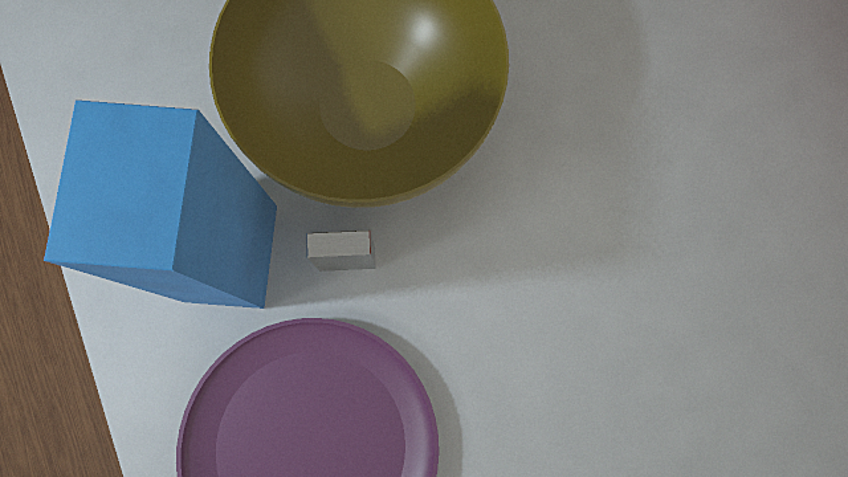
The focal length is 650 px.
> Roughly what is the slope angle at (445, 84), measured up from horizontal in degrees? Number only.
35
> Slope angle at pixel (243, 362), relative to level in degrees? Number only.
25
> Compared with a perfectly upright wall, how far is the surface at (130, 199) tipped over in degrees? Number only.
90
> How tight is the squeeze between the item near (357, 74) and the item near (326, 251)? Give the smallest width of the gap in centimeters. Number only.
2.0
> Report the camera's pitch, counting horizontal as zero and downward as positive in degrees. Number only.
78
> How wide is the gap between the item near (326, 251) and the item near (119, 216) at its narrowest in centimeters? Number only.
4.5
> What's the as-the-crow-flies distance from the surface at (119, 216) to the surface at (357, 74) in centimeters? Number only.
33.2
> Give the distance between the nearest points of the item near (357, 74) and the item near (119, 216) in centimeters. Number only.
0.8
